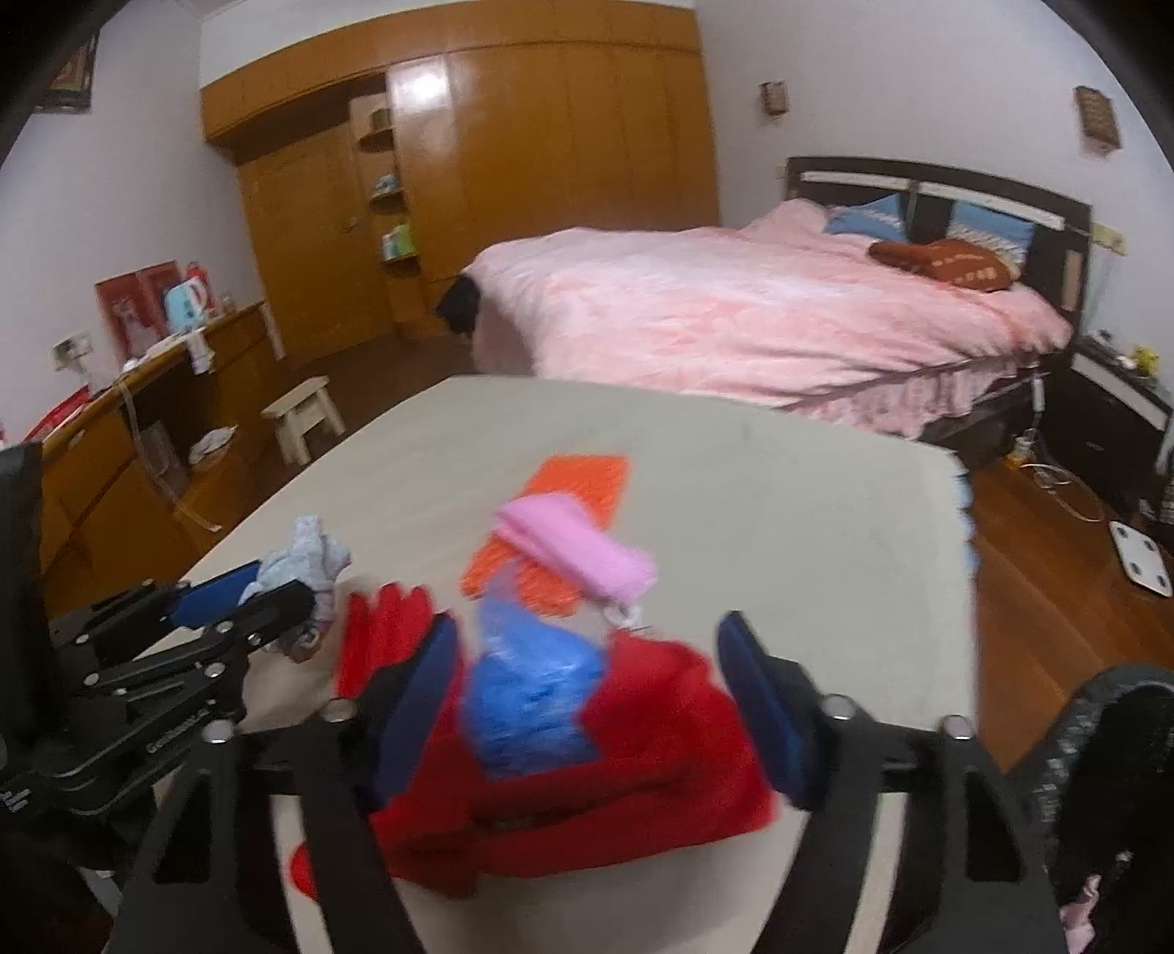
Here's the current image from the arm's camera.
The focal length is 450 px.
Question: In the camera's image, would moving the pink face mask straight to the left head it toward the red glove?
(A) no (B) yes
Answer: (B) yes

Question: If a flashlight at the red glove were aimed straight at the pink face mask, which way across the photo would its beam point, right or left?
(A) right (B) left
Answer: (A) right

